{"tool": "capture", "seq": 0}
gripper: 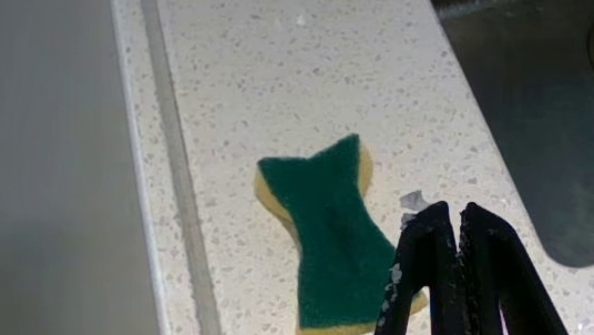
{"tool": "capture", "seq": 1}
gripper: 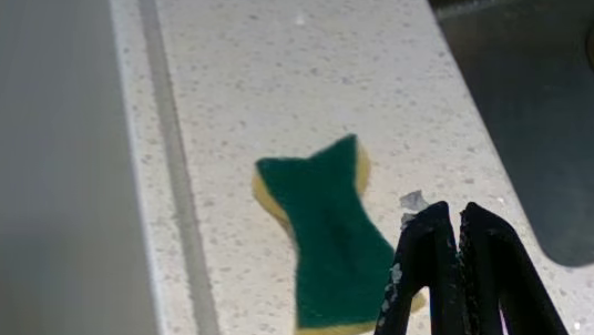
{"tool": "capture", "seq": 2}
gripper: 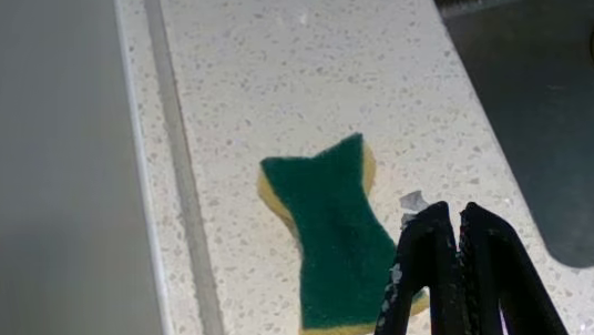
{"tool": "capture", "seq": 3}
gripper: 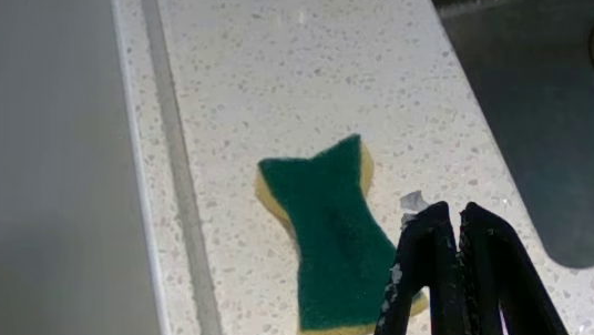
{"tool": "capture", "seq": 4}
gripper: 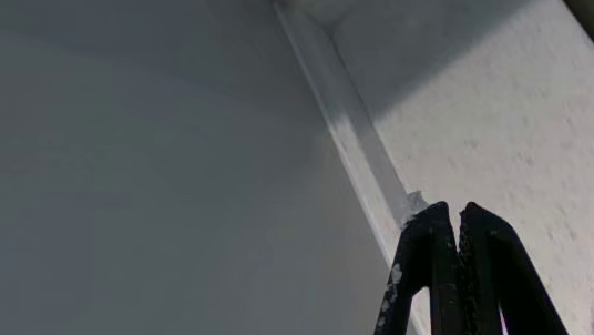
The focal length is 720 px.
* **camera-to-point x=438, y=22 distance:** 58.0 cm
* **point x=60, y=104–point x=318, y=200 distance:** 17.4 cm
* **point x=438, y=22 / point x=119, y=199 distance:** 34.6 cm
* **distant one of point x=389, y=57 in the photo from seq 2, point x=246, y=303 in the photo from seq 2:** point x=389, y=57 in the photo from seq 2
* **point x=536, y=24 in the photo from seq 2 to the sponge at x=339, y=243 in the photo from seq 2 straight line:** 45.7 cm
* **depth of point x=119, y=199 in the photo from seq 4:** 31.8 cm
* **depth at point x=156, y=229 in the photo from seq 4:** 32.3 cm
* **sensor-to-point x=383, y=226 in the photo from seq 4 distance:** 48.1 cm
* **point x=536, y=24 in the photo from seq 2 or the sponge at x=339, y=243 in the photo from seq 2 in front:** the sponge at x=339, y=243 in the photo from seq 2
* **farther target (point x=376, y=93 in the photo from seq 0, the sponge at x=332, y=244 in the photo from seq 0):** point x=376, y=93 in the photo from seq 0
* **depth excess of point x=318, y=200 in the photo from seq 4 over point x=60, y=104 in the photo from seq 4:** 12.4 cm
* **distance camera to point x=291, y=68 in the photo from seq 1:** 45.7 cm
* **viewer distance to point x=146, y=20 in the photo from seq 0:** 44.5 cm
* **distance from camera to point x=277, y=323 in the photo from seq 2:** 35.8 cm
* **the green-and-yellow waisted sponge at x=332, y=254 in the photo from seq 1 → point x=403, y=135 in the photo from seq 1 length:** 9.0 cm
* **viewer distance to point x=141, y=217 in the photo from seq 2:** 34.9 cm
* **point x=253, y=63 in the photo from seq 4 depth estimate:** 50.8 cm
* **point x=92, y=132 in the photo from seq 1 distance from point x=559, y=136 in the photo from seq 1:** 45.5 cm
